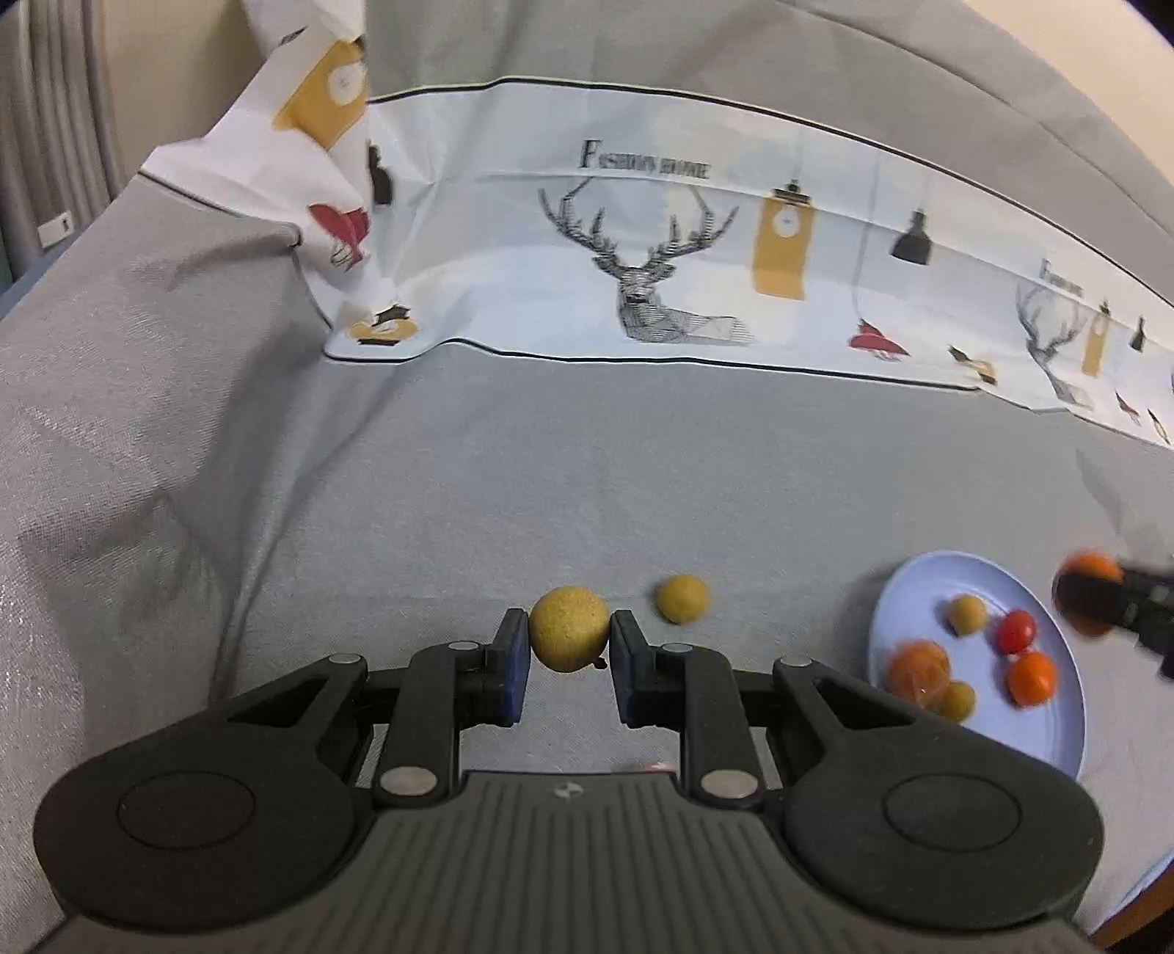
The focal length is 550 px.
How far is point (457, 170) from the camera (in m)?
0.416
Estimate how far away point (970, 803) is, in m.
0.046
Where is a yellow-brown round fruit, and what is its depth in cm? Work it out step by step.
Pixel: (569, 621)
Edges: (569, 586), (569, 671)
Span in the image = 671 - 586 = 85 px
True span ≈ 2.3 cm
Distance from the camera = focal length × true span / span in the image = 550 × 2.3 / 85 = 14.9 cm
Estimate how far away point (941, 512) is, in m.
0.351
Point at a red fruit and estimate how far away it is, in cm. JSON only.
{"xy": [1017, 630], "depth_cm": 26.2}
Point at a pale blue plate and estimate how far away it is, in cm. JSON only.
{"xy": [910, 610], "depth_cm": 28.8}
